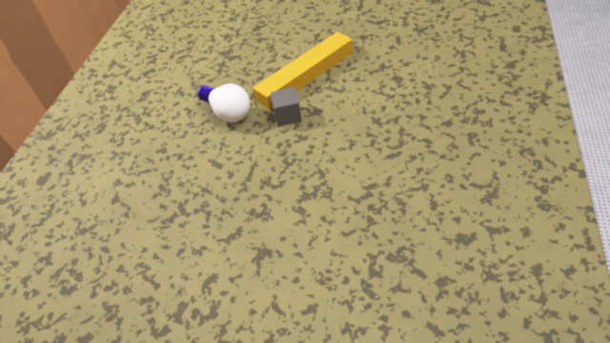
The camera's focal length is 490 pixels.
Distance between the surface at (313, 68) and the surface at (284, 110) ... 7.7 cm
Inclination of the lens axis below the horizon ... 48 deg
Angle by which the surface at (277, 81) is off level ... 1 deg
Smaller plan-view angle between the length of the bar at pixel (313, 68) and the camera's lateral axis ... 43 deg
